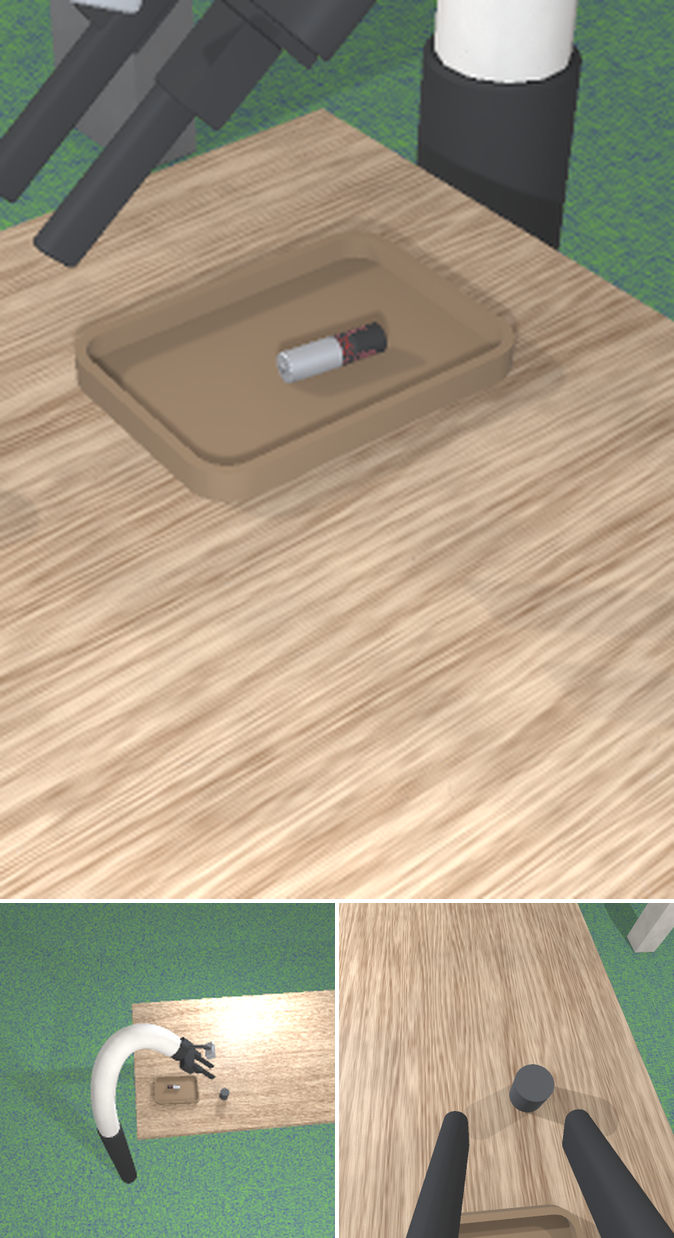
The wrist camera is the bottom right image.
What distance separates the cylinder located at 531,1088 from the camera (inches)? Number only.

8.0

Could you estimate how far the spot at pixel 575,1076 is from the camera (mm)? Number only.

254

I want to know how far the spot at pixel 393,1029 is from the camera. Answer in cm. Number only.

25.2

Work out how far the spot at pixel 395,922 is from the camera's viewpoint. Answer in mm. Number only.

319

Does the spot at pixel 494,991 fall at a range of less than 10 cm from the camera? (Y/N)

N

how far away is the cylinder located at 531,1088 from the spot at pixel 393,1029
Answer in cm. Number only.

16.5

